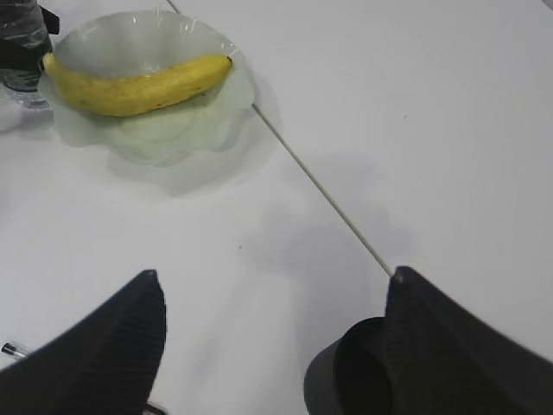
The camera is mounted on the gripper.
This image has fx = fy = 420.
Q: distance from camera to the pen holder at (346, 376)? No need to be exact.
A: 0.38 meters
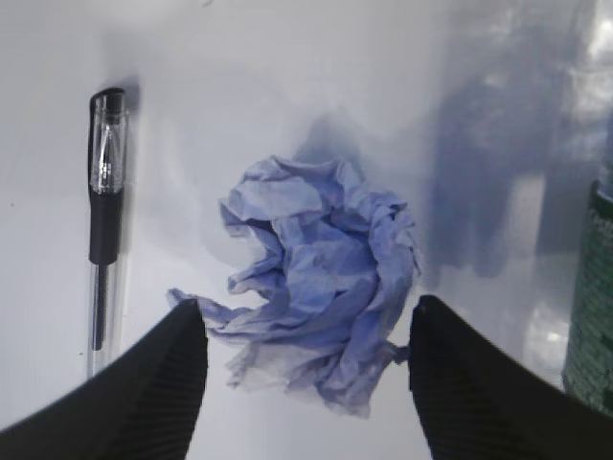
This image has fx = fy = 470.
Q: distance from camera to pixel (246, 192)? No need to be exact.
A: 0.14 meters
